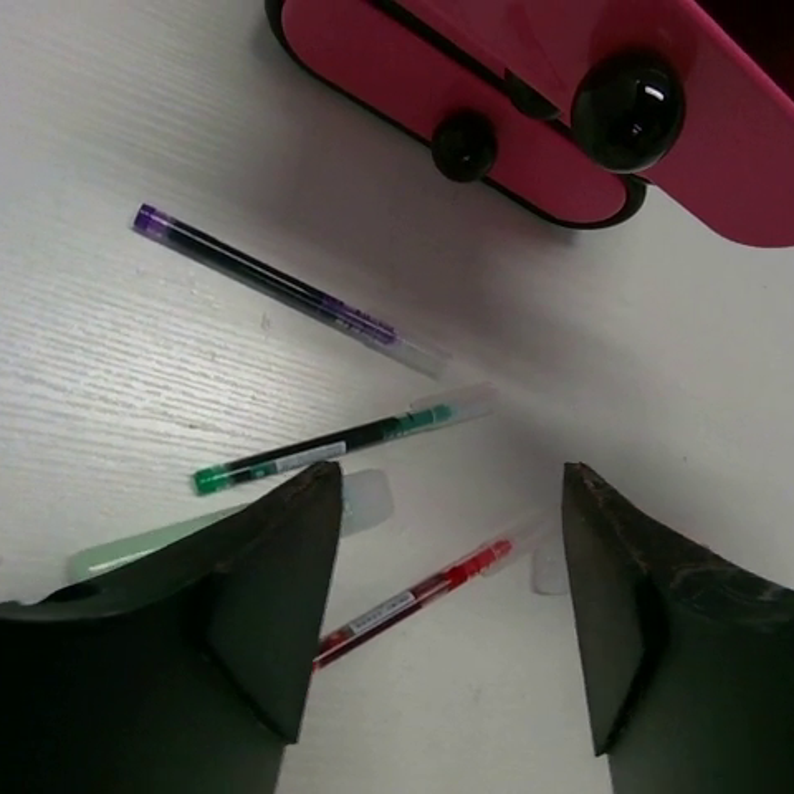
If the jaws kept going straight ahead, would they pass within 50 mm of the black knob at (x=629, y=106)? no
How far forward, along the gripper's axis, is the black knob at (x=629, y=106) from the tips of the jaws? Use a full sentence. Looking down the gripper's axis, the fingertips are behind the black knob at (x=629, y=106) by 83 mm.
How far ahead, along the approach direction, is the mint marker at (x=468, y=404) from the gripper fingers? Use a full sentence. Depth-wise, along the approach, the mint marker at (x=468, y=404) lies in front of the fingers by 119 mm.
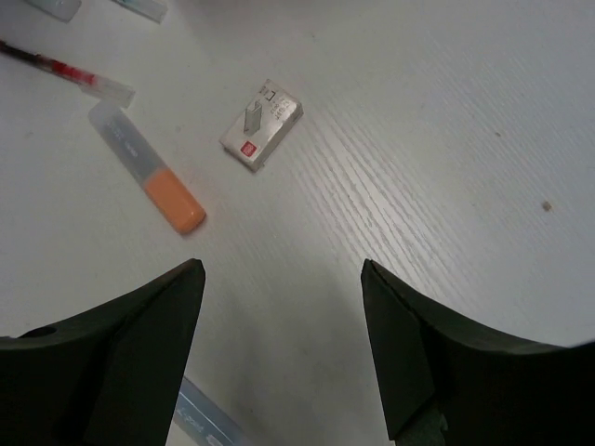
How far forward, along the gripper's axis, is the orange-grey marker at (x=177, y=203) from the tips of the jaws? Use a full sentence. Looking down the gripper's axis, the fingertips are behind the orange-grey marker at (x=177, y=203) by 83 mm.
